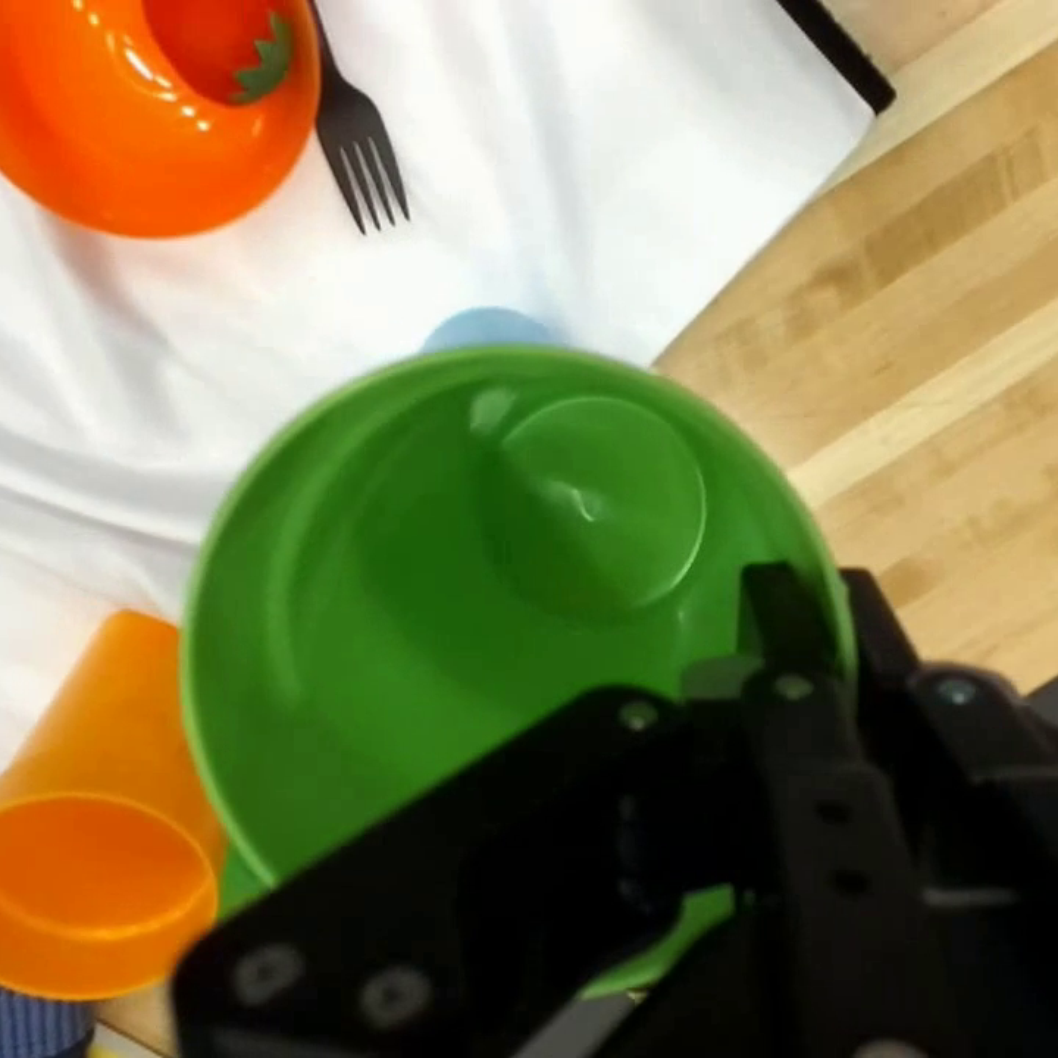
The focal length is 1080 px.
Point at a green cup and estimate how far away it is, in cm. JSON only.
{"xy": [488, 534], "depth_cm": 24.2}
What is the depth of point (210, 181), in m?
0.394
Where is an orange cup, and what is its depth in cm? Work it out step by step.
Pixel: (77, 872)
Endpoints: (17, 758), (216, 899)
Apparent span = √((216 - 17)² + (899 - 758)²) = 244 px
Real span ≈ 8.5 cm
Distance = focal length × real span / apparent span = 1080 × 8.5 / 244 = 37.6 cm
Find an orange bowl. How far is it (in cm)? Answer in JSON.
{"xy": [90, 83], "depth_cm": 38.2}
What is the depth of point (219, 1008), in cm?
7.7
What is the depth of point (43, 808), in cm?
38.7
